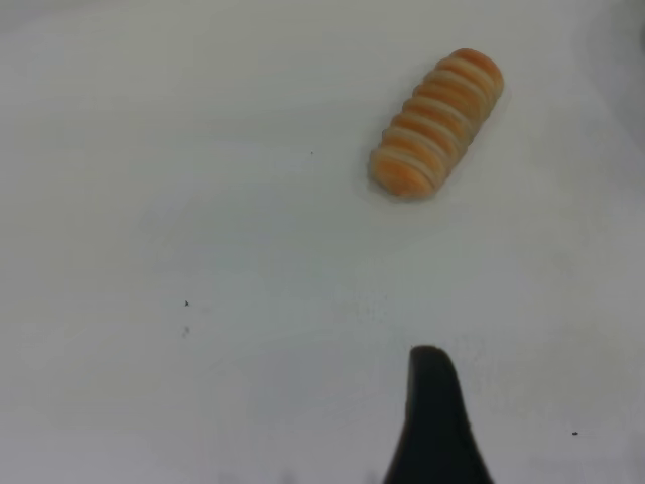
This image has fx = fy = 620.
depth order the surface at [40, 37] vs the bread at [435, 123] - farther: The surface at [40, 37].
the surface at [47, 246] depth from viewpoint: 49.4 centimeters.
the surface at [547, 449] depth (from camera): 43.5 centimeters.
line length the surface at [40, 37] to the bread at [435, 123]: 37.2 centimeters.
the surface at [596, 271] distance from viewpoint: 48.6 centimeters.
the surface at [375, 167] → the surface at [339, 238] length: 6.4 centimeters.
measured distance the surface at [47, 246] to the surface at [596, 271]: 43.2 centimeters.
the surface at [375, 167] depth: 49.7 centimeters.
